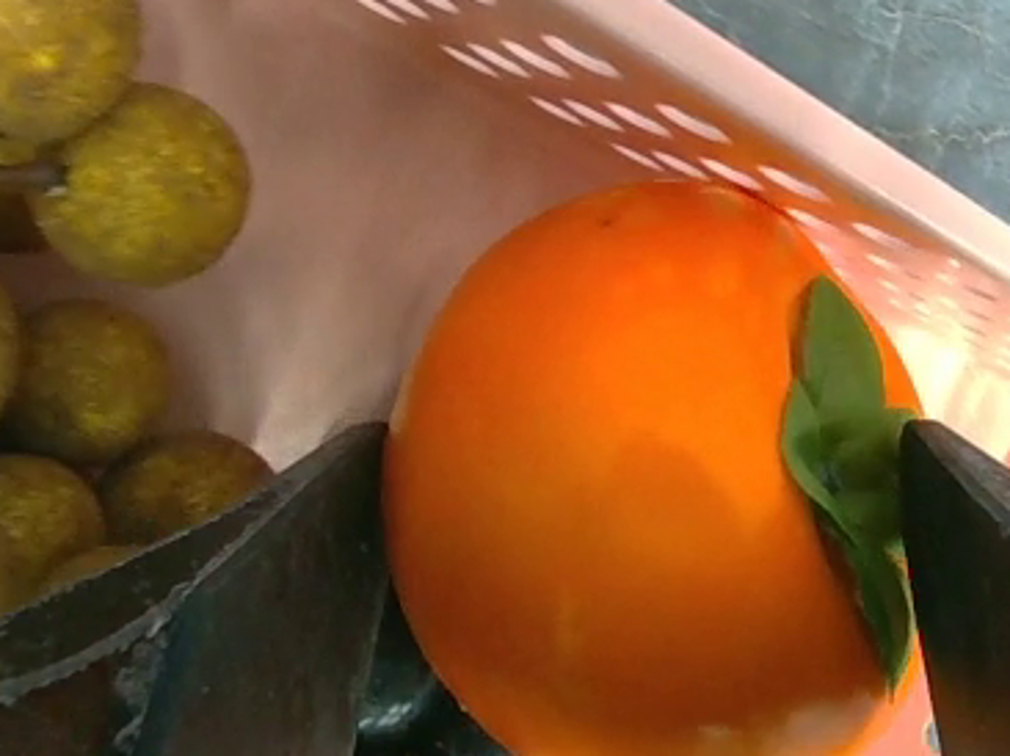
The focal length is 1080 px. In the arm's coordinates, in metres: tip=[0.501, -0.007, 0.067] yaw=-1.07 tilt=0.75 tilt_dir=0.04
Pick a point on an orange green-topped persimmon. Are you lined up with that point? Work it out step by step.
Orange green-topped persimmon: pixel (616, 525)
Going straight down, the gripper lands at: (642, 440)
Offset right in the image: about -0.014 m
Offset up in the image: about 0.001 m
Image right, in the arm's axes = (cos(yaw), sin(yaw)) = (cos(-1.07), sin(-1.07)) = (0.480, -0.877)
Image up, in the arm's axes = (-sin(yaw), cos(yaw)) = (0.877, 0.480)
Move = offset right * image right + offset up * image up = -0.014 * (0.480, -0.877) + 0.001 * (0.877, 0.480) = (-0.006, 0.013) m
New position = tip + move = (0.501, -0.007) + (-0.006, 0.013) = (0.495, 0.006) m
Length of the move = sqrt((-0.006)^2 + 0.013^2) = 0.014 m
Lined up (within 0.02 m)? 0.014 < 0.02, so yes
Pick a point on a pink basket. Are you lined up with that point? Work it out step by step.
Pink basket: pixel (591, 56)
Going straight down, the gripper lands at: (642, 440)
Offset right in the image: about -0.014 m
Offset up in the image: about 0.052 m
Image right, in the arm's axes = (cos(yaw), sin(yaw)) = (cos(-1.07), sin(-1.07)) = (0.480, -0.877)
Image up, in the arm's axes = (-sin(yaw), cos(yaw)) = (0.877, 0.480)
Move = offset right * image right + offset up * image up = -0.014 * (0.480, -0.877) + 0.052 * (0.877, 0.480) = (0.039, 0.037) m
New position = tip + move = (0.501, -0.007) + (0.039, 0.037) = (0.540, 0.030) m
Length of the move = sqrt(0.039^2 + 0.037^2) = 0.054 m
Lined up (within 0.02 m)? 0.054 >= 0.02, so no
